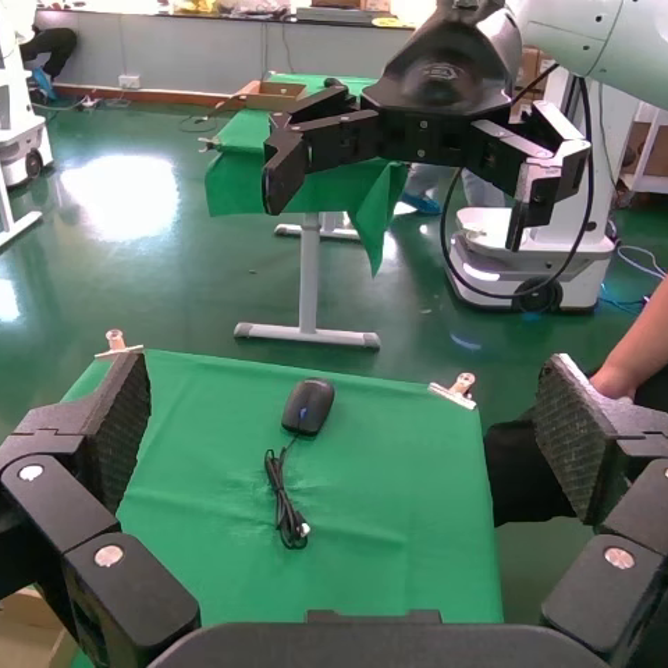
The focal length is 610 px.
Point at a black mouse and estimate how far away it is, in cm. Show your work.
Position in the image: (309, 405)
Endpoints: (287, 399), (329, 413)
Apparent size = √((329 − 287)² + (413 − 399)²) = 44 px
Real size ≈ 6.1 cm
Distance = focal length × real size ÷ apparent size = 610 × 6.1 ÷ 44 = 84.6 cm
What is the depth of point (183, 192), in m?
3.65
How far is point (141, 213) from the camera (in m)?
3.42
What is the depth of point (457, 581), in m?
0.64
